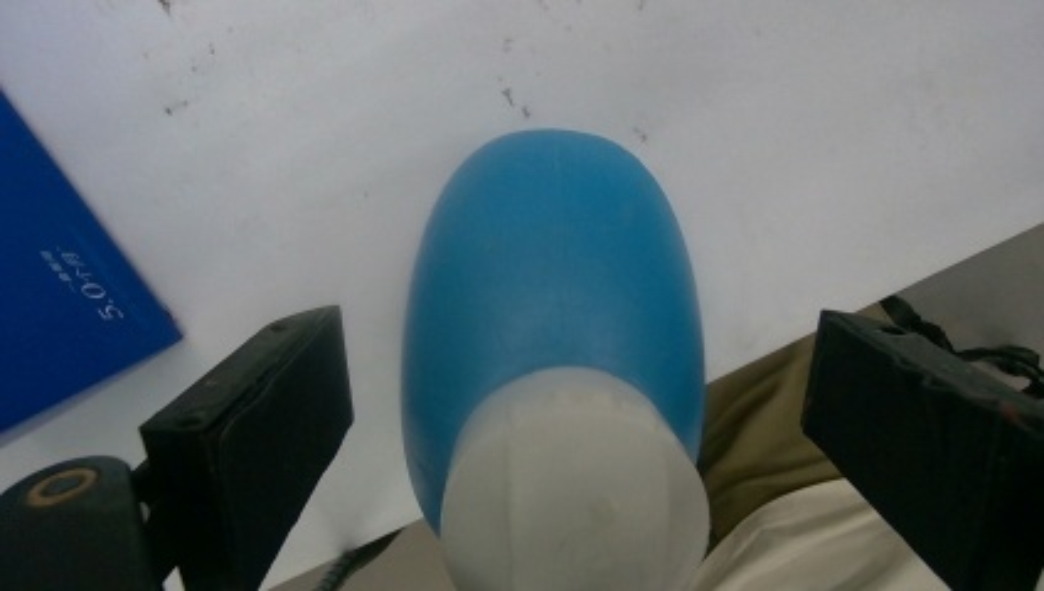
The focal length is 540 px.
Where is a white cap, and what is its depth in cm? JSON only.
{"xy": [574, 491], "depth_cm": 5.8}
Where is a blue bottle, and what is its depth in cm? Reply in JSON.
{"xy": [555, 296], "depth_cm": 6.8}
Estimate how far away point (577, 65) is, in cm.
22.7
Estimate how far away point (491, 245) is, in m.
0.08
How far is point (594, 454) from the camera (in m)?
0.06
